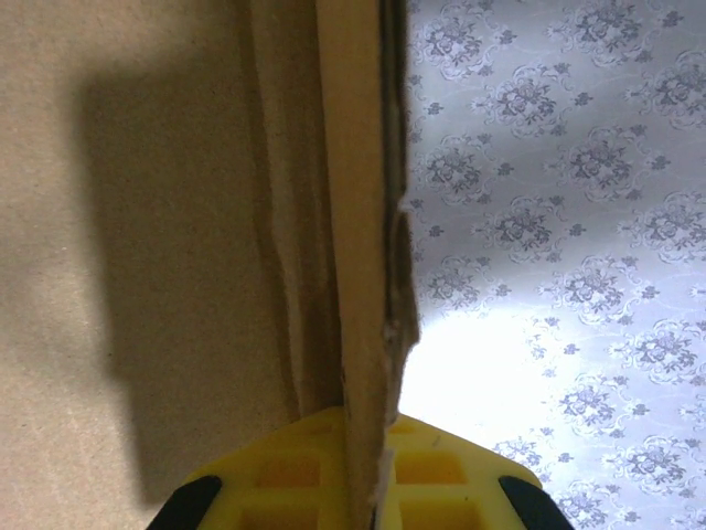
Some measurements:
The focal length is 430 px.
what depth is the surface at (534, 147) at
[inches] 15.5 in.
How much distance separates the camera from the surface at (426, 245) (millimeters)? 430 mm.
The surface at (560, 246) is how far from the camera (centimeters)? 40.3 cm.
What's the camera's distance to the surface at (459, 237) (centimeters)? 42.2 cm.
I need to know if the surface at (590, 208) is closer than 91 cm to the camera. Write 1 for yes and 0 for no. 1
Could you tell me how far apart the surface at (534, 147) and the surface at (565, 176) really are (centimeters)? 3.8 cm.
